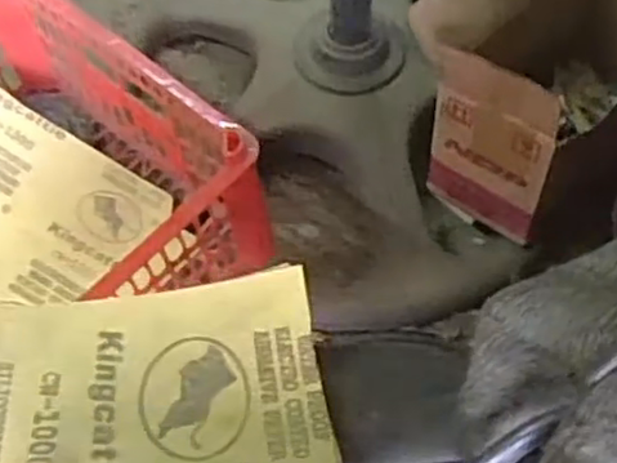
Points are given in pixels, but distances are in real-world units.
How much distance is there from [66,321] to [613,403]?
222 mm

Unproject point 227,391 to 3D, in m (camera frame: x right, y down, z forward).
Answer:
(-0.032, 0.064, 0.326)

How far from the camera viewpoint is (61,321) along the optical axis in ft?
1.142

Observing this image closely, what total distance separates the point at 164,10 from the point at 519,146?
421 mm

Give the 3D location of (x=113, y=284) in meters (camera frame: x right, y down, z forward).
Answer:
(-0.130, 0.037, 0.556)

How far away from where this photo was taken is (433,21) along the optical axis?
59.3 centimetres

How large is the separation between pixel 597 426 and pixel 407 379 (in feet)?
0.376

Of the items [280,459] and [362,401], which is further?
[362,401]

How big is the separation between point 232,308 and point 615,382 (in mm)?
167

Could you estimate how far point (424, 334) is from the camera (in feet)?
2.246

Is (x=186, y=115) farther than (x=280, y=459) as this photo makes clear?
Yes

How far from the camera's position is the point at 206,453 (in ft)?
0.994

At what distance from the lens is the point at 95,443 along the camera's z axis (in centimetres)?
30.5

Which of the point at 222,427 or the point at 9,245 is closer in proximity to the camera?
the point at 222,427

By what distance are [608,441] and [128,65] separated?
495 millimetres

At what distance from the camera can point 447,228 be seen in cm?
74.0

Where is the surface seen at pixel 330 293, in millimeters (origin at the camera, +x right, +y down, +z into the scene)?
(19, 53, 686)

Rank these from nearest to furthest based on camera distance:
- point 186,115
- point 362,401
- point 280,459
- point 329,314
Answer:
point 280,459, point 362,401, point 186,115, point 329,314

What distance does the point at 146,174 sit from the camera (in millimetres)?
732

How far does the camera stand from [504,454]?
0.282 meters

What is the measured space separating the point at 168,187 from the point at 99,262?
0.299ft

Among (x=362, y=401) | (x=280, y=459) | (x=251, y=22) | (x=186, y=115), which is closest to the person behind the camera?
(x=280, y=459)

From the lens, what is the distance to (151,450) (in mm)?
303
